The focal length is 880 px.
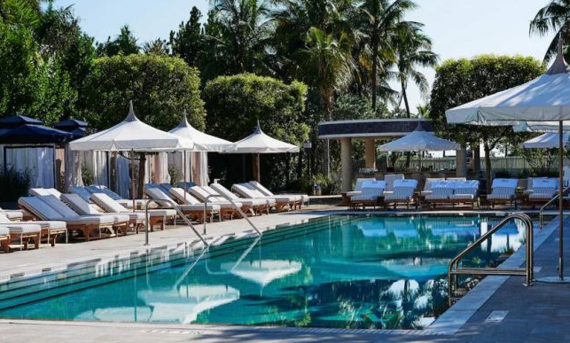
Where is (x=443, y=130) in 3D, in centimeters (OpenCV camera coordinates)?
(577, -148, 3225)

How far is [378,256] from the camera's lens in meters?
15.1

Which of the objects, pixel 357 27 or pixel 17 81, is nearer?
pixel 17 81

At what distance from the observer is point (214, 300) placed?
10.6 meters

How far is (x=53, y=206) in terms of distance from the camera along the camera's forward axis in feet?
57.9

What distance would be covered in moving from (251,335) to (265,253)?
27.7 feet

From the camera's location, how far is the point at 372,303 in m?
10.1

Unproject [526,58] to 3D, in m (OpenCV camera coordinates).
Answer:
(8.68, -4.08, 32.03)

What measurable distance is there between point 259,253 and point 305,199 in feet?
43.9

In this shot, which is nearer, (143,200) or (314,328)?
(314,328)

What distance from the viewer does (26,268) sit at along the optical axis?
12.7 meters

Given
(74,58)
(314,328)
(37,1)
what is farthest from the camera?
(37,1)

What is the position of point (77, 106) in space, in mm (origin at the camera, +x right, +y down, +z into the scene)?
(-8390, -2618, 35553)

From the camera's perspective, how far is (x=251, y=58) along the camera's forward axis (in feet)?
142

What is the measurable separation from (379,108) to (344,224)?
2563 cm

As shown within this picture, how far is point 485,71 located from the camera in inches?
1264

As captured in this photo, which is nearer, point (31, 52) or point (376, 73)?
point (31, 52)

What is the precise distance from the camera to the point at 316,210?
2778 centimetres

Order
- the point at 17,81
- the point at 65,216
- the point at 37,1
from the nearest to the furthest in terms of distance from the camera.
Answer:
the point at 65,216 → the point at 17,81 → the point at 37,1

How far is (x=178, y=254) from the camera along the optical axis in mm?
15303

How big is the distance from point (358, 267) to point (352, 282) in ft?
5.55

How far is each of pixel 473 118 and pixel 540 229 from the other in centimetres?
795

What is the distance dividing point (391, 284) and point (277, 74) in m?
33.9
